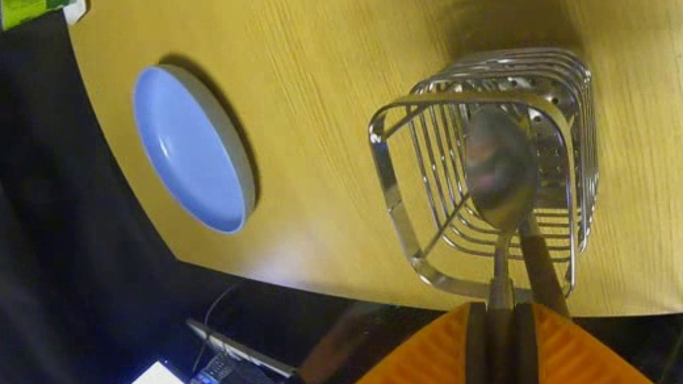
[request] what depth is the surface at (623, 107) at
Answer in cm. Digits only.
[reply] 17.7
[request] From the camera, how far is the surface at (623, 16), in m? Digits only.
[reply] 0.149
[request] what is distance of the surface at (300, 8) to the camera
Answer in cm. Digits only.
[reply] 27.5
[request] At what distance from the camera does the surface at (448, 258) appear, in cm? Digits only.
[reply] 32.2
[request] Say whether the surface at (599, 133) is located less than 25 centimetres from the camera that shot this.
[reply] yes
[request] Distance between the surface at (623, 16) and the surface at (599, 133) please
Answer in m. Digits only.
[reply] 0.075
